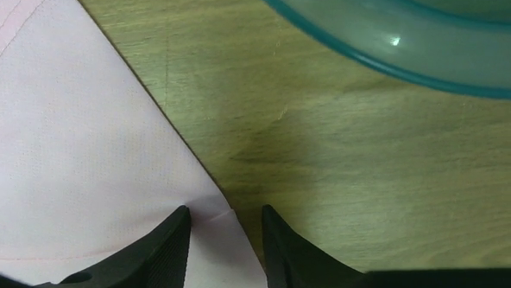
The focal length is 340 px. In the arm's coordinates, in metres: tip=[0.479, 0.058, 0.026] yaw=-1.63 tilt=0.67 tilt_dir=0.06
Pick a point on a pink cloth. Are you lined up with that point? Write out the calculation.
Pink cloth: pixel (74, 164)
Where the gripper would land if lowered vertically: (226, 209)
Error right in the image ~ -0.069 m
Error up in the image ~ 0.021 m
Image right, in the arm's axes = (cos(yaw), sin(yaw)) = (cos(-1.63), sin(-1.63)) = (-0.059, -0.998)
Image up, in the arm's axes = (-sin(yaw), cos(yaw)) = (0.998, -0.059)
Move = error right * image right + error up * image up = -0.069 * (-0.059, -0.998) + 0.021 * (0.998, -0.059) = (0.025, 0.068) m
Target = tip + move = (0.479, 0.058) + (0.025, 0.068) = (0.504, 0.126) m
Length of the move = sqrt(0.025**2 + 0.068**2) = 0.072 m
Lined up (within 0.02 m)? 0.072 >= 0.02, so no
